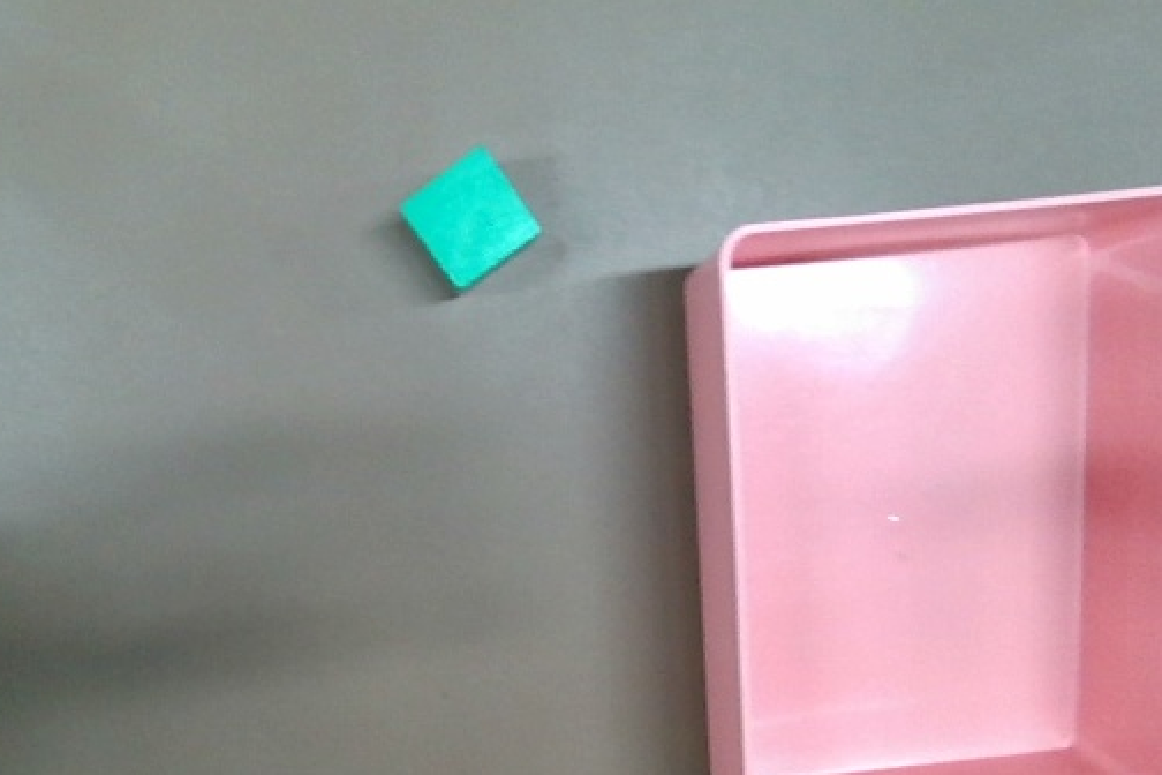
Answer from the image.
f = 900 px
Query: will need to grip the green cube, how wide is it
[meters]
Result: about 0.049 m
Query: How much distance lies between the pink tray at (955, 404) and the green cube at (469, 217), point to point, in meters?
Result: about 0.288 m
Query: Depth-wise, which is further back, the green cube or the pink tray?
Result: the pink tray
